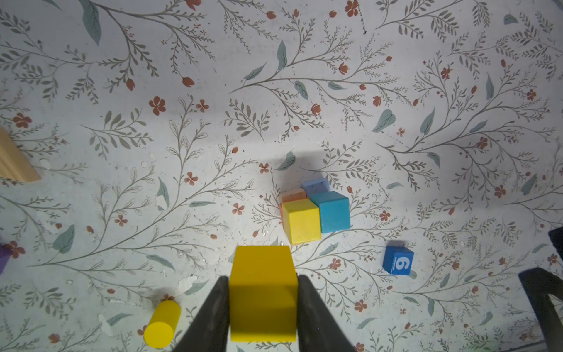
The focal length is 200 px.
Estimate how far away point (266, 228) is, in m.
0.24
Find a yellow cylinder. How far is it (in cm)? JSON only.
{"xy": [161, 328], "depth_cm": 21.0}
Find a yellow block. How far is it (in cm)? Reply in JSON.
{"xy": [262, 282], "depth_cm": 8.6}
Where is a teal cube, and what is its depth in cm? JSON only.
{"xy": [333, 203], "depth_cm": 18.5}
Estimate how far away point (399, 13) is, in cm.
23.0
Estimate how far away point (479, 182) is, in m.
0.28
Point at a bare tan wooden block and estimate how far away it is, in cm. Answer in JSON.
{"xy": [298, 193], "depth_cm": 22.7}
